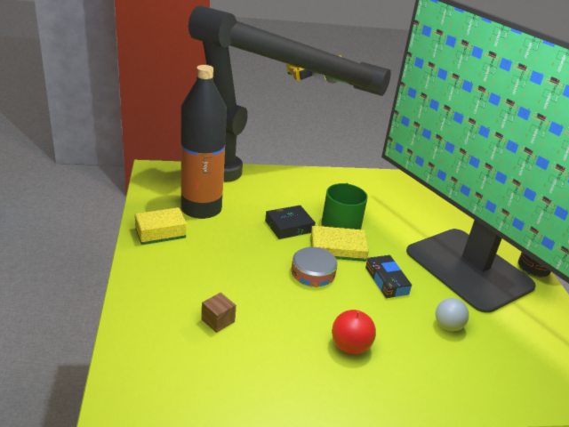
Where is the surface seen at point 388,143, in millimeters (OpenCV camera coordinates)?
(227, -153, 1269)

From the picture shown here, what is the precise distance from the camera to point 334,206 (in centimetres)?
118.3

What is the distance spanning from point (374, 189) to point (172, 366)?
701 millimetres

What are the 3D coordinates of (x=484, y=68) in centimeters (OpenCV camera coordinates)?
(35.2, -25.5, 101.6)

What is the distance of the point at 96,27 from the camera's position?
8.294 ft

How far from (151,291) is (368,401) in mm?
416

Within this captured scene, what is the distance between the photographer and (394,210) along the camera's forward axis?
1.323 meters

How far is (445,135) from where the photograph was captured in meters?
1.127

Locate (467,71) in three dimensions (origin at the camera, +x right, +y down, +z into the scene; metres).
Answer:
(0.331, -0.257, 1.050)

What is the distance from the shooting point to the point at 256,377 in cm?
88.5

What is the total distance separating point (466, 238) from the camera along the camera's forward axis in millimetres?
1238

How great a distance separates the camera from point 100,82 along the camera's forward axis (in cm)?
266.7

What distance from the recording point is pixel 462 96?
107.1cm

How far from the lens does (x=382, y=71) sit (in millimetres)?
1356

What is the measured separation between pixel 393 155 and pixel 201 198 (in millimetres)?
425

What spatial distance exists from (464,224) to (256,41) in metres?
0.607
